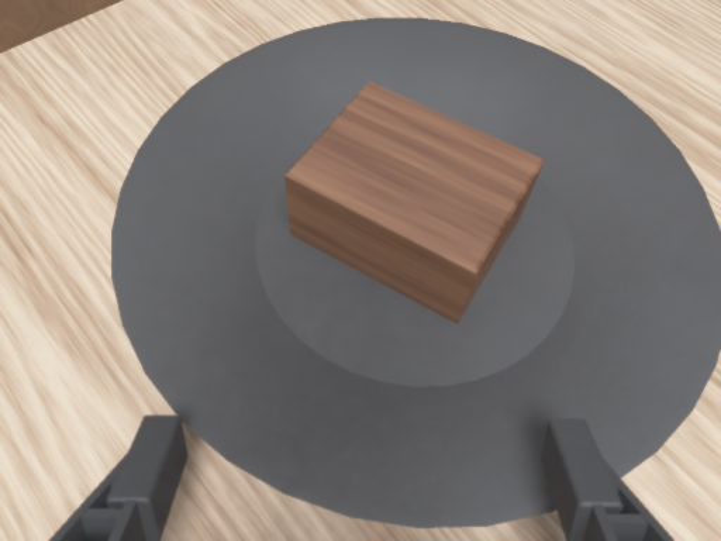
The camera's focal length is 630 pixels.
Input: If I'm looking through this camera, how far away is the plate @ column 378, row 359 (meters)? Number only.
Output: 0.160
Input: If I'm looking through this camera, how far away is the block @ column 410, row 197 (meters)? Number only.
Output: 0.154
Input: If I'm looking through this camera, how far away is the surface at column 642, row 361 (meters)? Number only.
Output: 0.153
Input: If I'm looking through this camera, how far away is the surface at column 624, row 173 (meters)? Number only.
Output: 0.185
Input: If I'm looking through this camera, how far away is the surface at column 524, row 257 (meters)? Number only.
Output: 0.179
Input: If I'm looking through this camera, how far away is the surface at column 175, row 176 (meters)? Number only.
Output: 0.177
